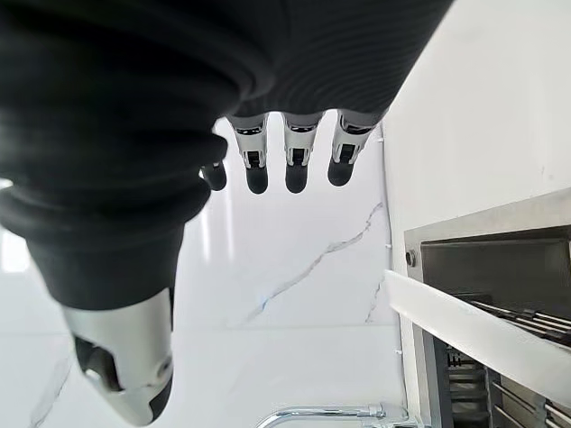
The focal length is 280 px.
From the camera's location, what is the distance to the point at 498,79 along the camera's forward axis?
0.948ft

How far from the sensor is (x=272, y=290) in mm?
547

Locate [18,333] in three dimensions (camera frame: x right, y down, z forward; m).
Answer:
(-0.544, 0.244, 0.534)

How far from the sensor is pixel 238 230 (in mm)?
570

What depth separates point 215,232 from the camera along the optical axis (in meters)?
0.57

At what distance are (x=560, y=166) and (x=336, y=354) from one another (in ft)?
1.46

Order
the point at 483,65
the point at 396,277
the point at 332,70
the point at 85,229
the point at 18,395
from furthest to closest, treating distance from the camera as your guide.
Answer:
1. the point at 18,395
2. the point at 483,65
3. the point at 396,277
4. the point at 332,70
5. the point at 85,229

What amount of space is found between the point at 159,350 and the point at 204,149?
0.179 feet

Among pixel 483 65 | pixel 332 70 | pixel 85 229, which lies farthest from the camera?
pixel 483 65

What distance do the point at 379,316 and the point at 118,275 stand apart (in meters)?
0.55

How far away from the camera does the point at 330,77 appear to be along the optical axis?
0.257 feet

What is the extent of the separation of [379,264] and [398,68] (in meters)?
0.51

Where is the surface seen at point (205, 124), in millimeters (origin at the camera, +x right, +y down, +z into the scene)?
(-18, -19, 62)

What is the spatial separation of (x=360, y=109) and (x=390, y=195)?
504 mm

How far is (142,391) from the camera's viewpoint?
0.07 m

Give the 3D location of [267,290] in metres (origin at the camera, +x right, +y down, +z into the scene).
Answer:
(-0.036, 0.152, 0.547)

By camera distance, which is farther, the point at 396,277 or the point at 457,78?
the point at 457,78

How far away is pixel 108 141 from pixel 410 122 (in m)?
0.53

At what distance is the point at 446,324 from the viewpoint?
137 mm

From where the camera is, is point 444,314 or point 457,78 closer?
point 444,314

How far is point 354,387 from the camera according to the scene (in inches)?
20.43

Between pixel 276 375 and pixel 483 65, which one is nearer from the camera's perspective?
pixel 483 65

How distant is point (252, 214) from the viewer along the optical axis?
0.57 meters
